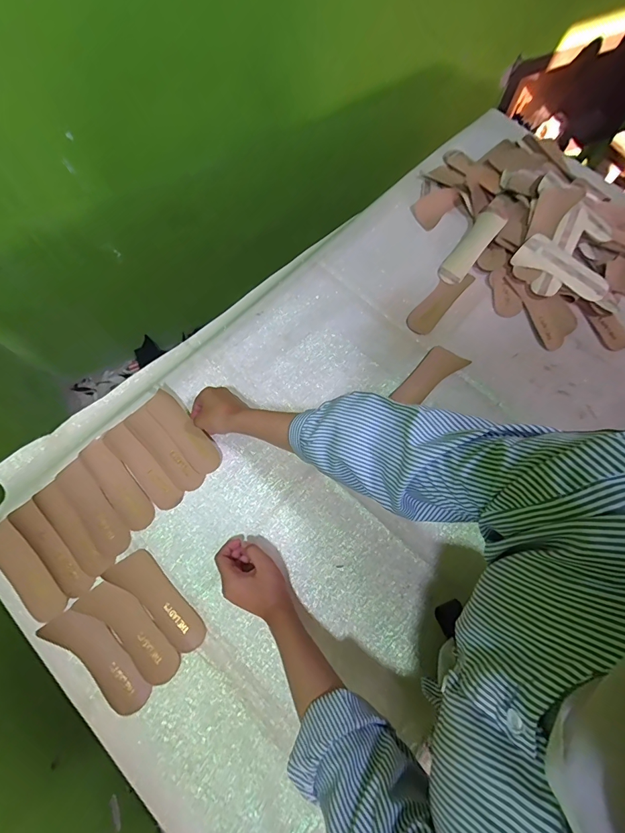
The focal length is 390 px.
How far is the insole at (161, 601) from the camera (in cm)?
52.5
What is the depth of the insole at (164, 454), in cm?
58.2
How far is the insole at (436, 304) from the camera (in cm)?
66.9
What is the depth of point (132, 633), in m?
0.499
